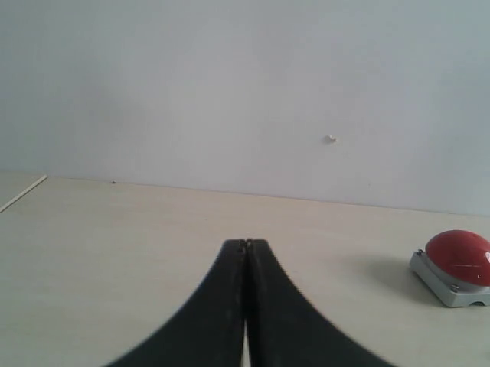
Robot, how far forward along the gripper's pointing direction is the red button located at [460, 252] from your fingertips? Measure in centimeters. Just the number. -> 30
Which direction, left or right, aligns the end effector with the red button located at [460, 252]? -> right
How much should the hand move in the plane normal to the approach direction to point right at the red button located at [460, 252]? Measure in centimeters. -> 26 right and 19 down
